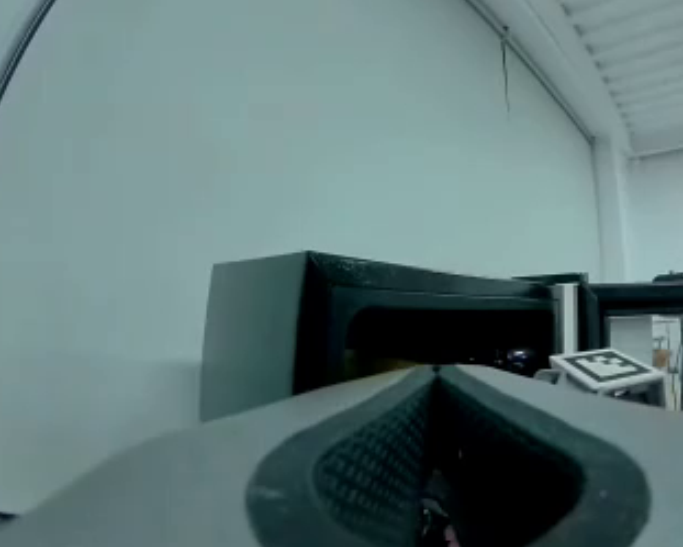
The depth of the spot at pixel <598, 159> is 2.30 m.
Taking depth into account, the spot at pixel <308, 104> and the spot at pixel <334, 9> are 0.38 m apart.
From the camera's viewpoint, the farther of the spot at pixel <567, 183> and the spot at pixel <308, 104> is the spot at pixel <567, 183>.
